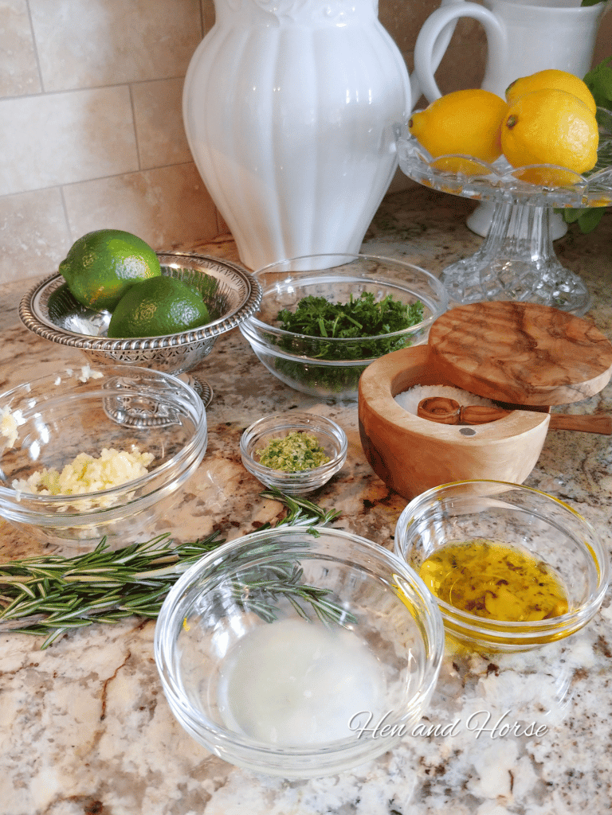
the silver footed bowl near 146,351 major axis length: 0.142 meters.
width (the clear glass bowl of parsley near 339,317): 0.129 meters.
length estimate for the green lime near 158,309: 0.054 meters.
